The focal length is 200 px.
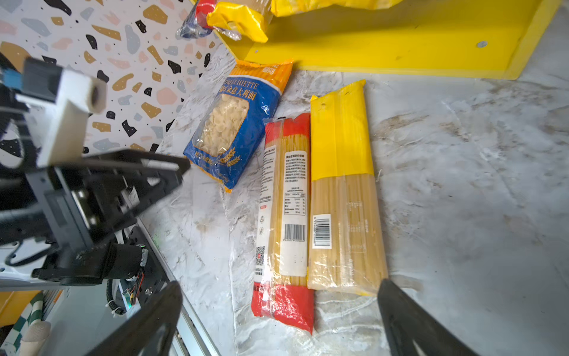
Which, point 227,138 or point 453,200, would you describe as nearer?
point 453,200

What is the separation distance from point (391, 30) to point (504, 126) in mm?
203

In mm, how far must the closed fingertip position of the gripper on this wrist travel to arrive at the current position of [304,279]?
165

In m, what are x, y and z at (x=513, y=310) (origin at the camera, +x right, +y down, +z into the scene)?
(0.195, 0.105, 0.166)

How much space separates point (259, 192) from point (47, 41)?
601 millimetres

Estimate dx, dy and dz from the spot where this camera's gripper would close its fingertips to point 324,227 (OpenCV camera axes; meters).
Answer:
(0.055, 0.008, 0.148)

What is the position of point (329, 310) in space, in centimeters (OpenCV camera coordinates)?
(5.8, 14.8, 23.4)

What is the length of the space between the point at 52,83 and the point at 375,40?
400 millimetres

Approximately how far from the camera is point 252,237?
0.324 m

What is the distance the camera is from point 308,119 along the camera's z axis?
33.3cm

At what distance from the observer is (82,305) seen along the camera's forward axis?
20.04 inches

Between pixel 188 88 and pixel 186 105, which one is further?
pixel 188 88

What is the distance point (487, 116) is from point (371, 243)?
0.186 metres

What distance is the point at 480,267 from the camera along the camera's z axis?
0.603 feet

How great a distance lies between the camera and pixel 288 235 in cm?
26.2

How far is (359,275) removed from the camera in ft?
0.679

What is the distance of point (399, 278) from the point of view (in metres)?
0.212

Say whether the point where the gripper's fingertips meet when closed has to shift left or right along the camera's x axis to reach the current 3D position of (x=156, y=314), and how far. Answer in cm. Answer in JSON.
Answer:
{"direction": "left", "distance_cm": 4.5}

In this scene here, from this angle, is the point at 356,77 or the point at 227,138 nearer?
the point at 356,77

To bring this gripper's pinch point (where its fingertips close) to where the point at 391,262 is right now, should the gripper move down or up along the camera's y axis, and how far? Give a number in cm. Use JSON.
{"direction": "down", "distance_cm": 3.9}

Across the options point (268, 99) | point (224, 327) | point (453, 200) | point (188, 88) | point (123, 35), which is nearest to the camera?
point (453, 200)

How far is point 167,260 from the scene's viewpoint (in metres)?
0.408

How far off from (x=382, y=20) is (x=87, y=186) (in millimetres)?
434

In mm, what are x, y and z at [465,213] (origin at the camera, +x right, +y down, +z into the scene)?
(189, 36, 203)

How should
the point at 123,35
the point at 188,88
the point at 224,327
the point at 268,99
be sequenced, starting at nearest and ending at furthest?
the point at 224,327
the point at 268,99
the point at 123,35
the point at 188,88

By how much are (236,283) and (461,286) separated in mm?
273

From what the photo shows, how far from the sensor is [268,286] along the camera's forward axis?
0.812 ft
